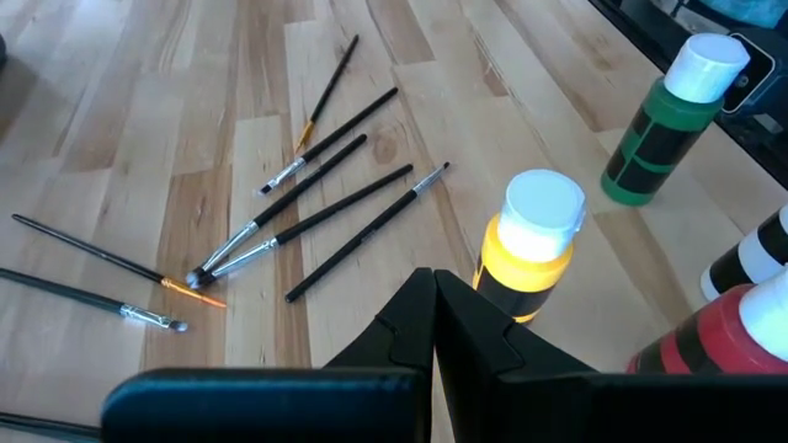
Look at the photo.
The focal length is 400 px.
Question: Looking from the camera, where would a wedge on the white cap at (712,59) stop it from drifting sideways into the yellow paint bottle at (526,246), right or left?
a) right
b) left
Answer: b

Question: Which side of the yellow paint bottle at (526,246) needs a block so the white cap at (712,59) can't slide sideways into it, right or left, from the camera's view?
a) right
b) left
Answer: a

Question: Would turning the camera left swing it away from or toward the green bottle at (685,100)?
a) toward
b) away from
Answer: b

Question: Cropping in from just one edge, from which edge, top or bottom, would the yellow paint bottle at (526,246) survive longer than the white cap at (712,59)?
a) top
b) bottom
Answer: a

